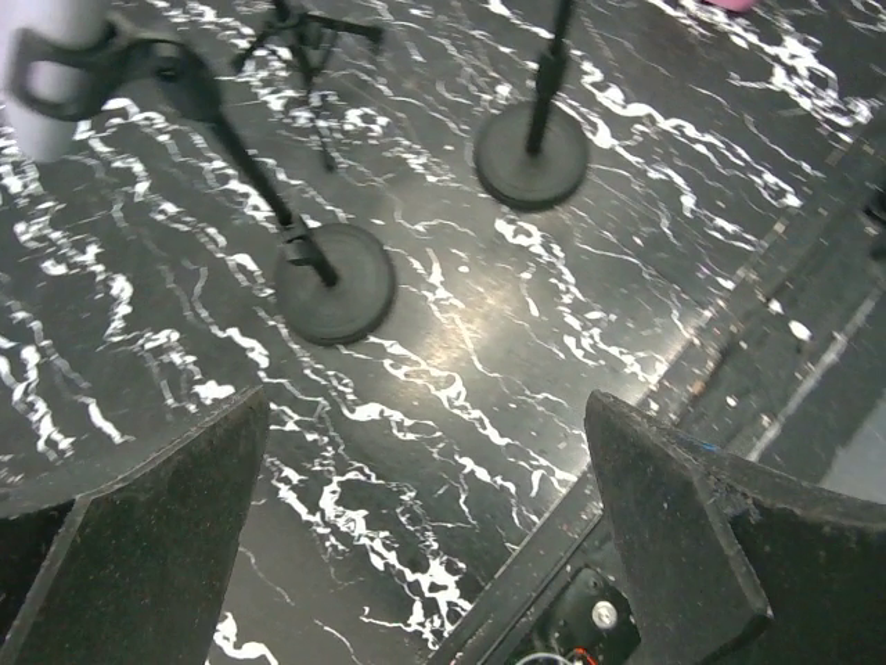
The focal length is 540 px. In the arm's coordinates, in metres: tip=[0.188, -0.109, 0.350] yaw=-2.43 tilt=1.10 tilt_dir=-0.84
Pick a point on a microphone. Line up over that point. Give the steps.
Microphone: at (72, 24)
Spot straight below the gripper: (450, 444)
Offset right in the picture ≈ -0.135 m
Offset up in the picture ≈ 0.144 m
Picture right, in the arm's axes = (cos(yaw), sin(yaw)) = (cos(-2.43), sin(-2.43)) = (-0.757, -0.653)
Picture up, in the arm's axes = (-sin(yaw), cos(yaw)) = (0.653, -0.757)
Move = offset right * picture right + offset up * picture up = -0.135 * (-0.757, -0.653) + 0.144 * (0.653, -0.757) = (0.196, -0.021) m
Goal = tip + move = (0.188, -0.109) + (0.196, -0.021) = (0.384, -0.130) m
Distance to move = sqrt(0.196^2 + (-0.021)^2) = 0.197 m
Already lined up (within 0.02 m)? 0.197 >= 0.02, so no
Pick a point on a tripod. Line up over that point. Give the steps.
Tripod: at (312, 33)
Spot straight below the gripper: (450, 444)
Offset right in the picture ≈ -0.116 m
Offset up in the picture ≈ 0.345 m
Picture right, in the arm's axes = (cos(yaw), sin(yaw)) = (cos(-2.43), sin(-2.43)) = (-0.757, -0.653)
Picture up, in the arm's axes = (-sin(yaw), cos(yaw)) = (0.653, -0.757)
Move = offset right * picture right + offset up * picture up = -0.116 * (-0.757, -0.653) + 0.345 * (0.653, -0.757) = (0.313, -0.185) m
Goal = tip + move = (0.188, -0.109) + (0.313, -0.185) = (0.501, -0.294) m
Distance to move = sqrt(0.313^2 + (-0.185)^2) = 0.364 m
Already lined up (within 0.02 m)? 0.364 >= 0.02, so no
